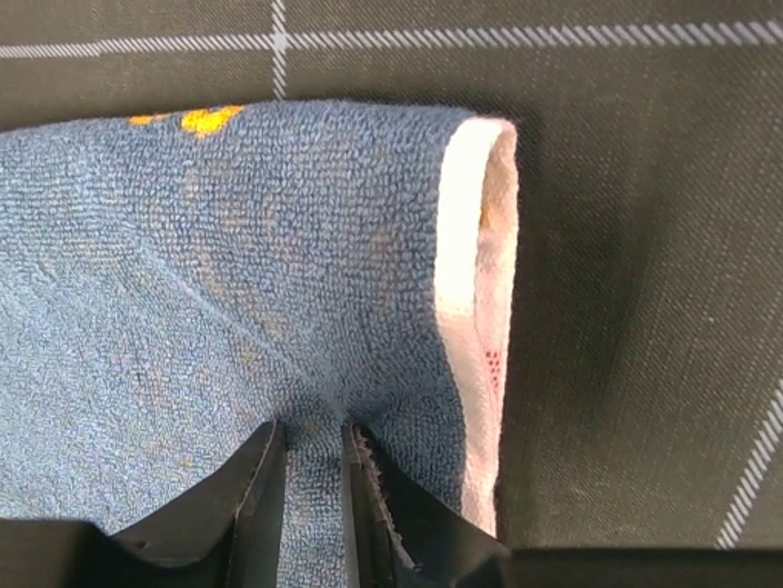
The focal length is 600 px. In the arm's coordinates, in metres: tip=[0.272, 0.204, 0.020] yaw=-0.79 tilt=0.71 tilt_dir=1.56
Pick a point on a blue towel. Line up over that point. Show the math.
Blue towel: pixel (140, 288)
Where the gripper would land: (311, 441)
Offset right in the picture: about -0.045 m
Offset up in the picture: about 0.034 m
Picture right, in the arm's axes = (cos(yaw), sin(yaw)) = (cos(-0.79), sin(-0.79)) = (0.704, -0.710)
Picture up, in the arm's axes = (-sin(yaw), cos(yaw)) = (0.710, 0.704)
Move = offset right * picture right + offset up * picture up = -0.045 * (0.704, -0.710) + 0.034 * (0.710, 0.704) = (-0.008, 0.056) m
Target = tip + move = (0.272, 0.204) + (-0.008, 0.056) = (0.264, 0.260) m
Length of the move = sqrt((-0.008)^2 + 0.056^2) = 0.057 m
Lined up to begin with (within 0.02 m)? 0.057 >= 0.02, so no
